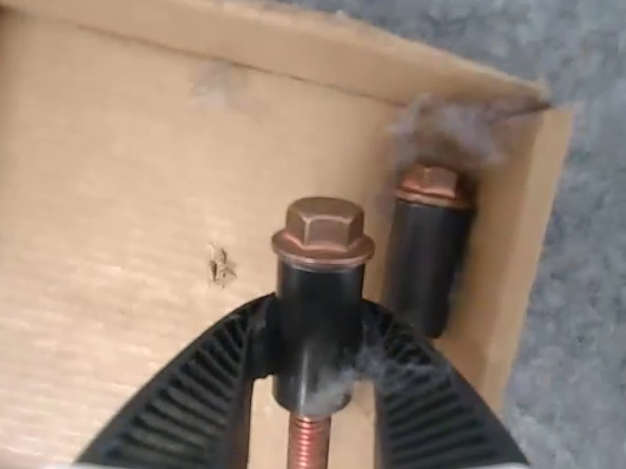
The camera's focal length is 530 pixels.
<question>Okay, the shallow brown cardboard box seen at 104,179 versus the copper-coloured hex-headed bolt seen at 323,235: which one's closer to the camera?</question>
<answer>copper-coloured hex-headed bolt</answer>
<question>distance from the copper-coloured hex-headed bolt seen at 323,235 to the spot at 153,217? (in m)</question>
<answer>0.071</answer>
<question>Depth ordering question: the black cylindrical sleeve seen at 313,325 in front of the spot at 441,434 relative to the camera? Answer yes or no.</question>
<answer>No</answer>
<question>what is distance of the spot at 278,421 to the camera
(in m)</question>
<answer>0.160</answer>
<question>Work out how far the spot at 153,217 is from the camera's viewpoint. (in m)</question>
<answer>0.159</answer>
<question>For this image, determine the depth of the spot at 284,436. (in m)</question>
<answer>0.161</answer>
